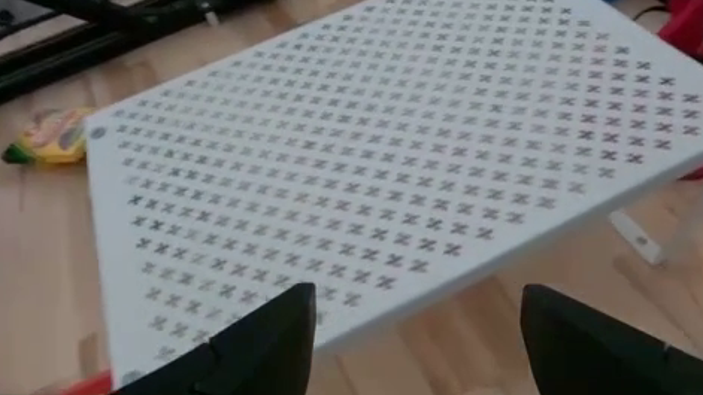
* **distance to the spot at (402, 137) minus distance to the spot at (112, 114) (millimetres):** -60
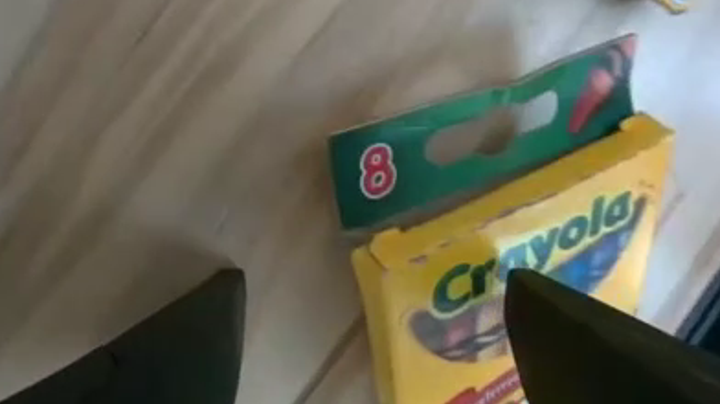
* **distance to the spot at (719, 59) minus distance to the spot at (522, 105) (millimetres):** 53
